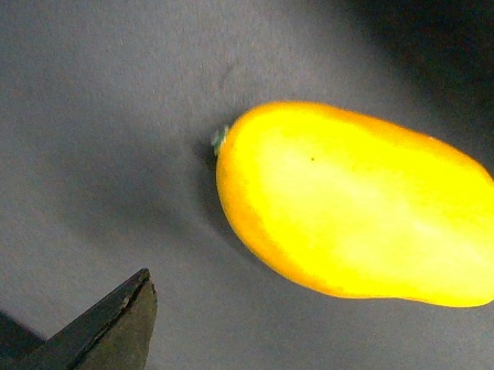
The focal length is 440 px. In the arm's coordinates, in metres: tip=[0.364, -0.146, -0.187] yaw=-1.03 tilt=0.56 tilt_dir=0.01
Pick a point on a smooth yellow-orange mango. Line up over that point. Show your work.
Smooth yellow-orange mango: at (354, 204)
Going straight down, the gripper lands at: (286, 254)
Error right in the image: about 0.016 m
Error up in the image: about 0.015 m
Image right, in the arm's axes = (cos(yaw), sin(yaw)) = (cos(-1.03), sin(-1.03)) = (0.515, -0.857)
Image up, in the arm's axes = (-sin(yaw), cos(yaw)) = (0.857, 0.515)
Move = error right * image right + error up * image up = 0.016 * (0.515, -0.857) + 0.015 * (0.857, 0.515) = (0.021, -0.006) m
Goal = tip + move = (0.364, -0.146) + (0.021, -0.006) = (0.385, -0.152) m
Length of the move = sqrt(0.021^2 + (-0.006)^2) = 0.022 m
Already lined up (within 0.02 m)? 0.022 >= 0.02, so no
